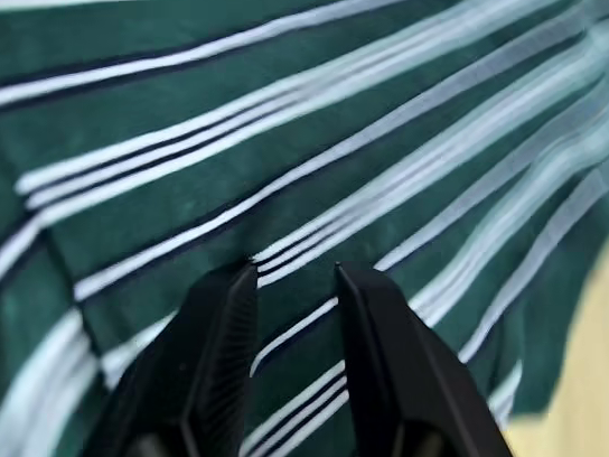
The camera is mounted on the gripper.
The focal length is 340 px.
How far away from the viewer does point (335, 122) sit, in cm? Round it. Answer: Approx. 12cm
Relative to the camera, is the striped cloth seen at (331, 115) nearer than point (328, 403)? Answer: No
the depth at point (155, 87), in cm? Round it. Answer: Approx. 11cm
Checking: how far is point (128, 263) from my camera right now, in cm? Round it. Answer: Approx. 10cm
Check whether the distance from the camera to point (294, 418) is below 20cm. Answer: Yes
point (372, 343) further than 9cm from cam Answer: No
